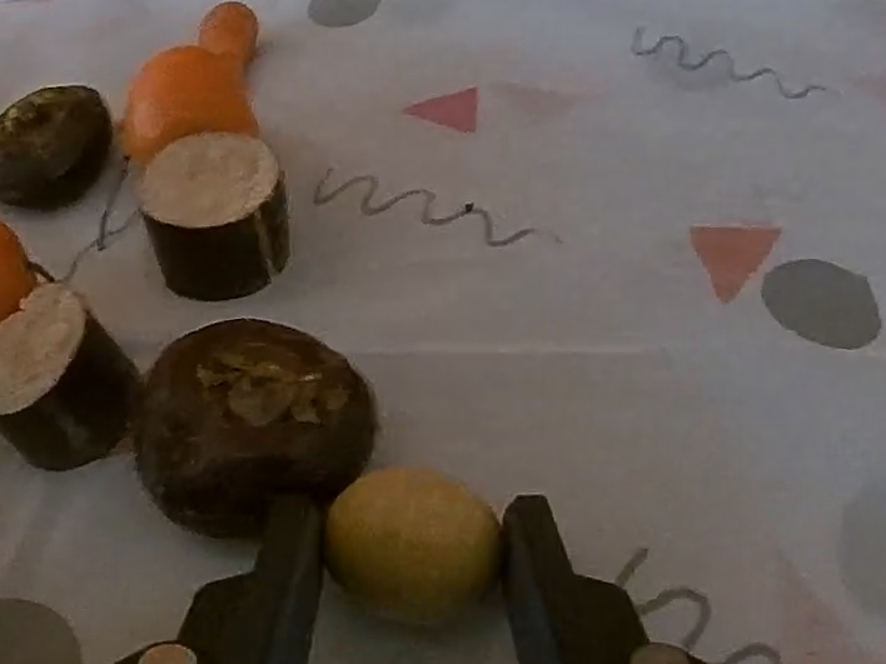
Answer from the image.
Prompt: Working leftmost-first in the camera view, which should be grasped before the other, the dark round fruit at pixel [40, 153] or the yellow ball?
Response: the dark round fruit

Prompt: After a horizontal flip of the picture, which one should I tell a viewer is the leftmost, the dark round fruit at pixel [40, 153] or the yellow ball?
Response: the yellow ball

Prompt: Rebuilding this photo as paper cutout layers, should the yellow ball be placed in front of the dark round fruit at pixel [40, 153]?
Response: yes

